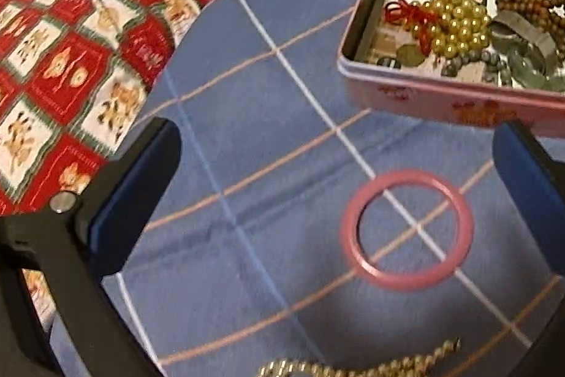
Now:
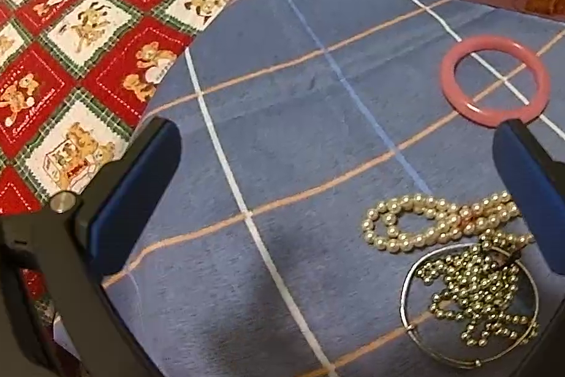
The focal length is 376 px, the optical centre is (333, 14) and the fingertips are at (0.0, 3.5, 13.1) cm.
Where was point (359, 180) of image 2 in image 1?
[253, 339]
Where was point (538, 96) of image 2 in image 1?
[457, 246]
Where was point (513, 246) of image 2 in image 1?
out of view
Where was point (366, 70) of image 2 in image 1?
[264, 217]
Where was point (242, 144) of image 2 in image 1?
[147, 299]
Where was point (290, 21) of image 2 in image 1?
[188, 154]
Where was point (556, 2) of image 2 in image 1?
[496, 116]
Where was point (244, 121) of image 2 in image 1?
[147, 276]
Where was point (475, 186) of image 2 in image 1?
[369, 351]
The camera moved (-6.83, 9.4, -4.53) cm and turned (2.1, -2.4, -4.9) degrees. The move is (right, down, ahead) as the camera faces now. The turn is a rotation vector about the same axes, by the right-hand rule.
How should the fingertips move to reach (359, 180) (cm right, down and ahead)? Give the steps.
In image 1: (253, 339)
Lens distortion: too large to triangulate
Depth ≈ 18.9 cm
Right of the camera ≈ 1.4 cm
Down from the camera ≈ 9.0 cm
Offset = (right, down, depth) - fingertips = (1.4, 9.0, 18.9) - (0.0, 3.5, 13.1) = (1.4, 5.5, 5.8) cm
Would closing now pinch that exact spot? no
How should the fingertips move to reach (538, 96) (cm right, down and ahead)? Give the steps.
In image 1: (457, 246)
Lens distortion: too large to triangulate
Depth ≈ 21.5 cm
Right of the camera ≈ 13.4 cm
Down from the camera ≈ 5.3 cm
Offset = (right, down, depth) - fingertips = (13.4, 5.3, 21.5) - (0.0, 3.5, 13.1) = (13.4, 1.8, 8.4) cm
Would closing now pinch that exact spot? no
